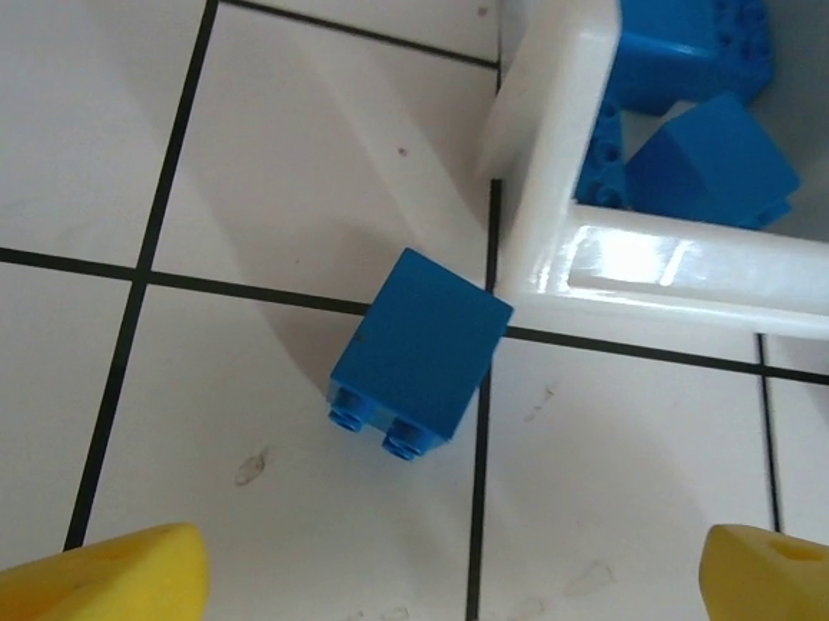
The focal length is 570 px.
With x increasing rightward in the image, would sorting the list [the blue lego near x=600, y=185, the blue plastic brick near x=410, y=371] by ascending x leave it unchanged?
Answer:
No.
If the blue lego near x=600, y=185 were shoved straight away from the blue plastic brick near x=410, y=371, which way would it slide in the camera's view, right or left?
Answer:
Right.
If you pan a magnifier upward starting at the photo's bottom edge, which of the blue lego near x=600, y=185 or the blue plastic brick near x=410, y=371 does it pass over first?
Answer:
The blue plastic brick.
